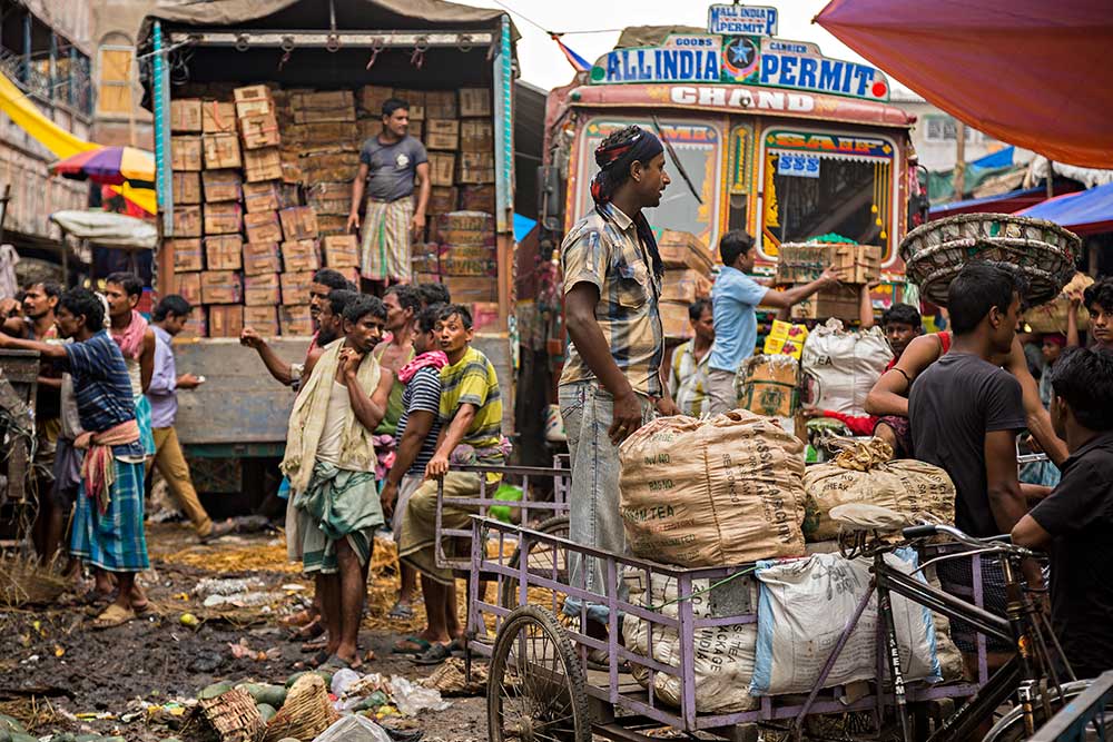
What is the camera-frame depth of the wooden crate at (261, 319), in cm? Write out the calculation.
Opposite edges: (243, 321), (279, 321)
Physical size parallel to the image plane ≈ 33.2 cm
Size in the image = 279 - 243 = 36 px
Focal length ≈ 1270 px
Distance from the camera = focal length · physical size / size in the image = 1270 · 33.2 / 36 = 1171.2 cm
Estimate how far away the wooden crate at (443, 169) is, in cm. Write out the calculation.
Opposite edges: (441, 151), (441, 186)
Physical size parallel to the image plane ≈ 34.0 cm
Size in the image = 186 - 151 = 35 px
Distance from the camera = focal length · physical size / size in the image = 1270 · 34.0 / 35 = 1233.7 cm
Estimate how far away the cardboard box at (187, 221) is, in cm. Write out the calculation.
Opposite edges: (187, 205), (187, 238)
Physical size parallel to the image plane ≈ 30.0 cm
Size in the image = 238 - 205 = 33 px
Distance from the camera = focal length · physical size / size in the image = 1270 · 30.0 / 33 = 1154.5 cm
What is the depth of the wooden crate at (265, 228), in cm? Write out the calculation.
Opposite edges: (244, 226), (280, 226)
Physical size parallel to the image plane ≈ 34.1 cm
Size in the image = 280 - 244 = 36 px
Distance from the camera = focal length · physical size / size in the image = 1270 · 34.1 / 36 = 1203.0 cm
